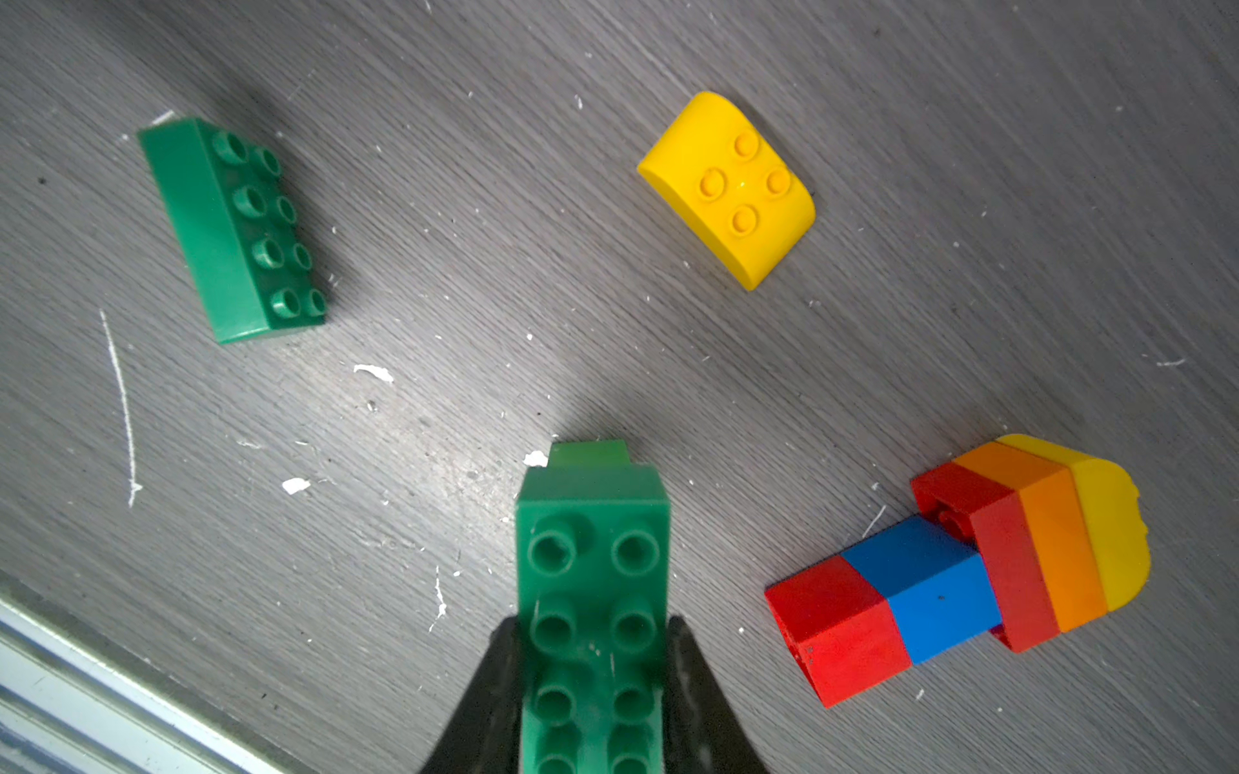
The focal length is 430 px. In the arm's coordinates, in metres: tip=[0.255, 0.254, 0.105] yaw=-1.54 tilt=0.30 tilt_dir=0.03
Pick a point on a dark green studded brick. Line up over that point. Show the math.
Dark green studded brick: pixel (217, 175)
Going straight down, the gripper lands at: (601, 637)
Error right in the image ≈ -0.121 m
Error up in the image ≈ 0.105 m
Image right, in the arm's axes = (cos(yaw), sin(yaw)) = (cos(-1.54), sin(-1.54)) = (0.031, -1.000)
Image up, in the arm's axes = (-sin(yaw), cos(yaw)) = (1.000, 0.031)
Move = error right * image right + error up * image up = -0.121 * (0.031, -1.000) + 0.105 * (1.000, 0.031) = (0.101, 0.124) m
Goal = tip + move = (0.255, 0.254) + (0.101, 0.124) = (0.356, 0.378) m
Length of the move = sqrt(0.101^2 + 0.124^2) = 0.160 m
Lined up before the move (within 0.02 m)? 0.160 >= 0.02, so no
